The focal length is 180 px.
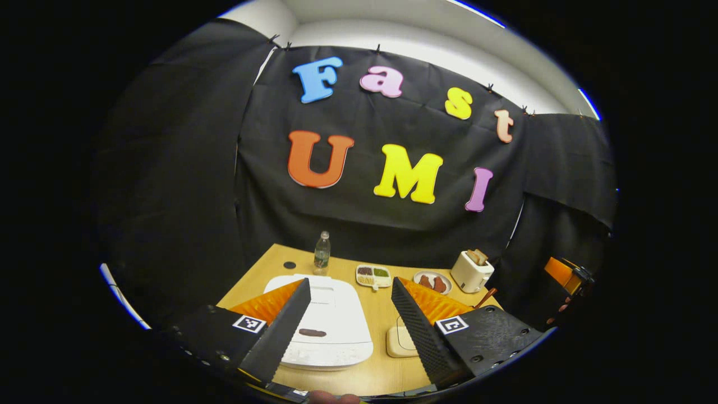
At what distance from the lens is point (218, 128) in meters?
0.56

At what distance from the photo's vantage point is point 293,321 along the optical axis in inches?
3.57

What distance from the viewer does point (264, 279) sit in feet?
1.86

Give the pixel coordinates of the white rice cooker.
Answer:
(327, 322)

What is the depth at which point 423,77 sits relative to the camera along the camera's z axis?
2.353 ft

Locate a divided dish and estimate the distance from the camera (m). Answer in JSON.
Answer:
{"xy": [373, 275], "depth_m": 0.719}

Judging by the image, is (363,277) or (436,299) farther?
(363,277)

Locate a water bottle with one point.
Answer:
[322,252]

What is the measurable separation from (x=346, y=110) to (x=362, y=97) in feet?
0.38

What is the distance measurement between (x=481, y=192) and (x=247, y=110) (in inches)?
55.43

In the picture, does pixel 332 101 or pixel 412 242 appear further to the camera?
pixel 412 242

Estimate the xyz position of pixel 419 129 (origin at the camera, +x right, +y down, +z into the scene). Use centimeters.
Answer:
(31.2, -43.4, 81.1)

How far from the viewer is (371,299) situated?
0.57 metres

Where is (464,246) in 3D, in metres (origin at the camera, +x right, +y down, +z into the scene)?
(0.669, 0.301, 0.968)

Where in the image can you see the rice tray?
[400,342]

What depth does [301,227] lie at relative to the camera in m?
0.90

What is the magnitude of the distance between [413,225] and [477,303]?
0.58 metres

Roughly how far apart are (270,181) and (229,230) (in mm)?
400

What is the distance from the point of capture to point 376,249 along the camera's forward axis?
95.2 cm

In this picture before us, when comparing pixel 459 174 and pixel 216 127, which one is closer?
pixel 216 127

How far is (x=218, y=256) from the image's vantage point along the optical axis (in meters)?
0.71
